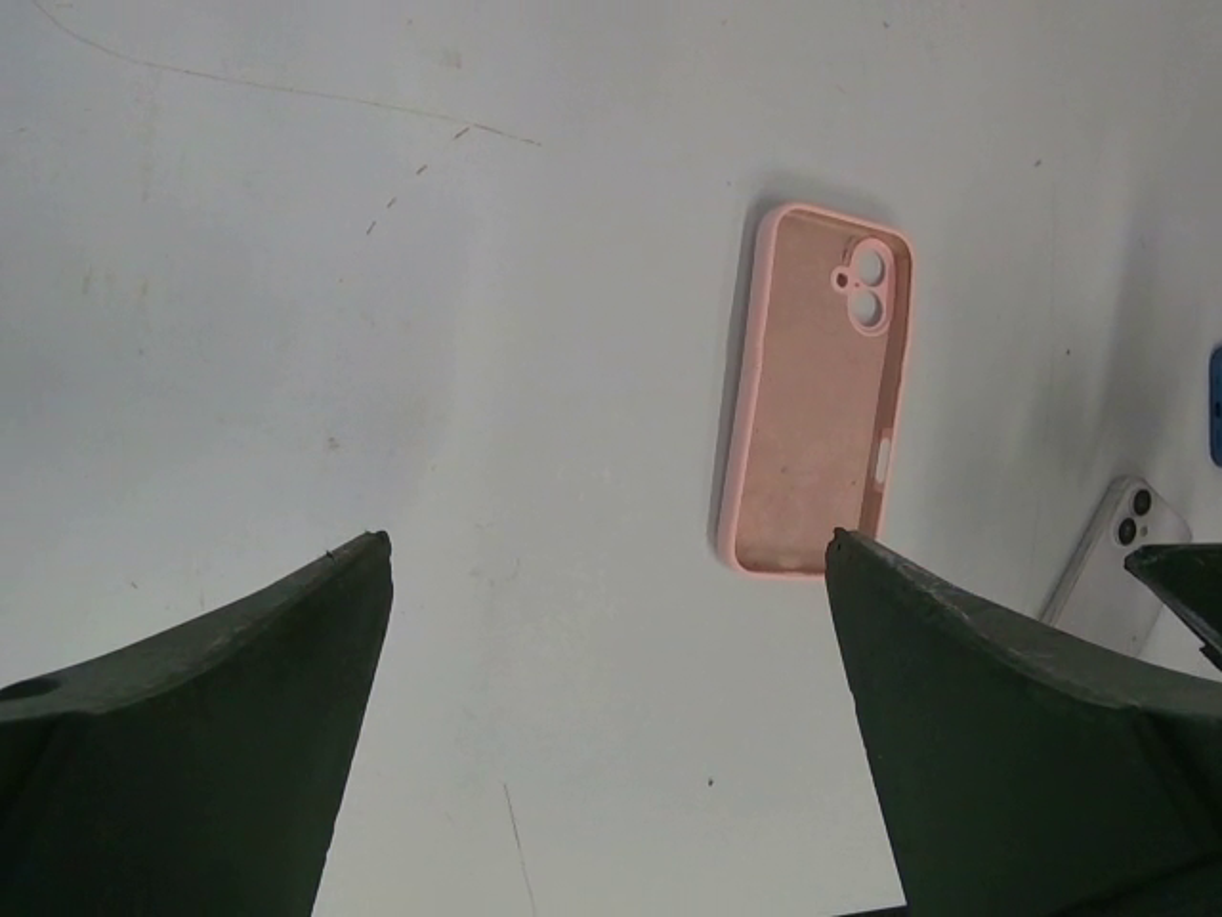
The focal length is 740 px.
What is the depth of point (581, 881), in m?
0.290
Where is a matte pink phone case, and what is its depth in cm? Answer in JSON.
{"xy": [816, 402], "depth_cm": 31.3}
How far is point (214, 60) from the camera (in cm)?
22.3
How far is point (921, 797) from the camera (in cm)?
10.3
